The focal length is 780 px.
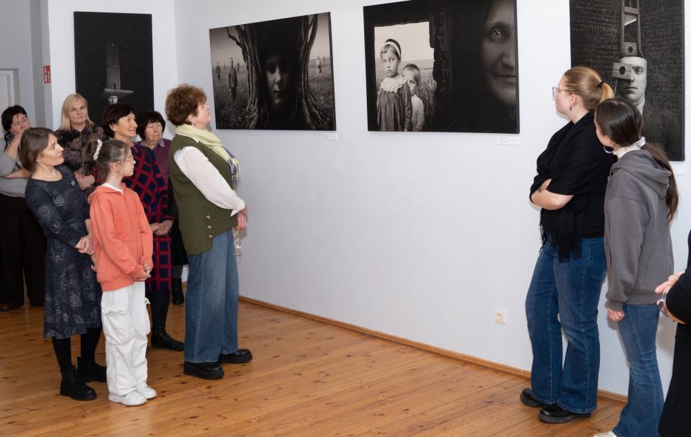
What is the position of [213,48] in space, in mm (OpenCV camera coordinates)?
(-1206, -1553, 7148)

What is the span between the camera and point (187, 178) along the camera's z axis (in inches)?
188

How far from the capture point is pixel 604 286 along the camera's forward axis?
14.0 ft

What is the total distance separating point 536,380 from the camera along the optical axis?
167 inches

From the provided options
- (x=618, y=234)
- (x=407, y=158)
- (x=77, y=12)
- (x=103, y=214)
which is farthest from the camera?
(x=77, y=12)

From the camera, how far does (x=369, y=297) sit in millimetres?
5863

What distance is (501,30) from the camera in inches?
181

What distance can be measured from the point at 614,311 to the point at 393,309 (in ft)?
7.59

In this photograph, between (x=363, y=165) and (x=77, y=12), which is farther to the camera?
(x=77, y=12)

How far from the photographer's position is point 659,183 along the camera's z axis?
11.3 feet

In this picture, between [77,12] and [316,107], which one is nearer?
[316,107]

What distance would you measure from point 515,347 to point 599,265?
1.12 m

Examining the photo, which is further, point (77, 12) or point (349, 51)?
point (77, 12)

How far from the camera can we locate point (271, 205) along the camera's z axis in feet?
22.1

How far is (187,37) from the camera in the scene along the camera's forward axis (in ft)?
24.9

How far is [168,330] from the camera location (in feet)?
20.2

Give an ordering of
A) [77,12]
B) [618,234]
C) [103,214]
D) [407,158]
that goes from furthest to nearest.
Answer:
[77,12], [407,158], [103,214], [618,234]

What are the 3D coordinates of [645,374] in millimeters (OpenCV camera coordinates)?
(1351, 703, 3521)

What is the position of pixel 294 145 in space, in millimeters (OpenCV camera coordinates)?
(-422, -603, 6426)

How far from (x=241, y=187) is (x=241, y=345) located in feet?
5.96

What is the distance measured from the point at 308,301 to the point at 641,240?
3509 mm

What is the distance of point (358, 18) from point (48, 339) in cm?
334

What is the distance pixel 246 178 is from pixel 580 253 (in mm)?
3772
